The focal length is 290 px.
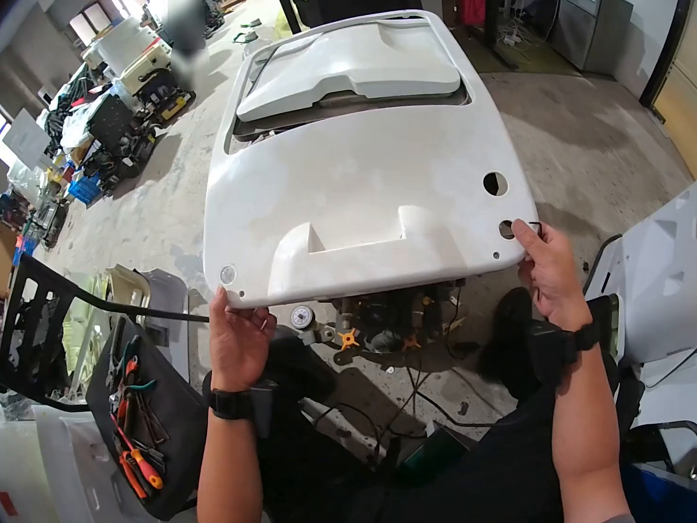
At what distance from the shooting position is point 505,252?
0.280m

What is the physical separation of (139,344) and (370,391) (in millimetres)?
644

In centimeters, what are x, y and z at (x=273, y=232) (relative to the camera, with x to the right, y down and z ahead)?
(-8.9, -3.5, 33.8)

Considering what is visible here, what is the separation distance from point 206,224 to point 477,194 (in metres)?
0.342

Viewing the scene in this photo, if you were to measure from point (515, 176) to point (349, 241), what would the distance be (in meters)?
0.210

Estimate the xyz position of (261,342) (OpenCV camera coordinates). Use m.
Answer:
(-0.116, 0.107, 0.363)

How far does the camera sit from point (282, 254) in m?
0.322

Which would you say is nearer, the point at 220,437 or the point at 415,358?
the point at 220,437

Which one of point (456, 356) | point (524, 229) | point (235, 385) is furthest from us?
point (456, 356)

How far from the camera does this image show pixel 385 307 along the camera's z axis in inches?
27.30

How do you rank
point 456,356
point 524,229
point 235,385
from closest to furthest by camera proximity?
point 524,229, point 235,385, point 456,356

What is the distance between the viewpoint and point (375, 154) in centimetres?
32.1

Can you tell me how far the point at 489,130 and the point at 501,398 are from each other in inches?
28.95

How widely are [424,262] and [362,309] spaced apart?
1.622 feet

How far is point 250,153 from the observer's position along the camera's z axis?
353 millimetres

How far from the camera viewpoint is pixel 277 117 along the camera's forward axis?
421mm

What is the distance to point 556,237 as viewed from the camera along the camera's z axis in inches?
10.30

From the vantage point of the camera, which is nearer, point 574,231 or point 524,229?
point 524,229

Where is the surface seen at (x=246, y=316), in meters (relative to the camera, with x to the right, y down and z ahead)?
(-0.138, 0.072, 0.372)

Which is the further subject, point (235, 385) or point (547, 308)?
point (235, 385)

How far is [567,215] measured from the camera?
2.746ft

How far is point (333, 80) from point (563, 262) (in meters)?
0.382

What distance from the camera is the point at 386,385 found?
2.613 ft
